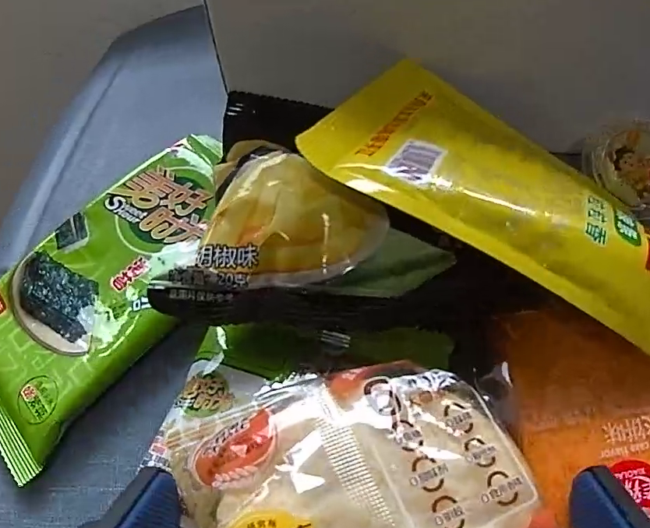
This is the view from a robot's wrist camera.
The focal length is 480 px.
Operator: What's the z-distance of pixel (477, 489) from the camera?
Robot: 8.9 centimeters
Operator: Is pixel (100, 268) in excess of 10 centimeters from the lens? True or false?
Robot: true
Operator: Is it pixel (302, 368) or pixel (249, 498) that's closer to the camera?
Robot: pixel (249, 498)
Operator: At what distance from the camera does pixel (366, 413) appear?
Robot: 10.3 centimeters
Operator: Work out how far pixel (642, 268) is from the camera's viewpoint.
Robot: 11.0 centimeters
